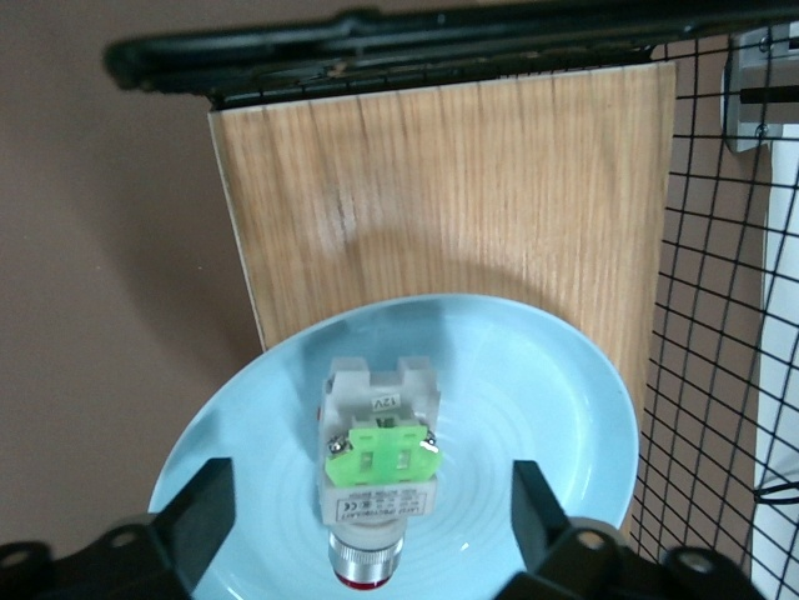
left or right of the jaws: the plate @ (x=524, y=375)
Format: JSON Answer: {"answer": "right"}
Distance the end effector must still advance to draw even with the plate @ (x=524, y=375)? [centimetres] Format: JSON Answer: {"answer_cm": 2.1}
